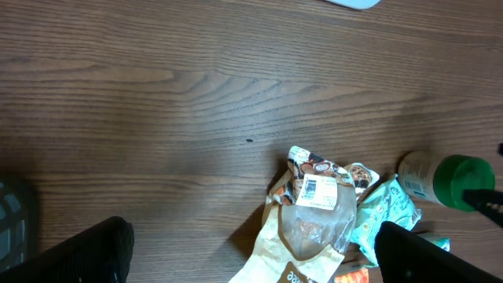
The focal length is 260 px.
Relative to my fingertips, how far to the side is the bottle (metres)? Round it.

Estimate: 0.24 m to the right.

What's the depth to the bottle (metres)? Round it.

About 0.31 m from the camera.

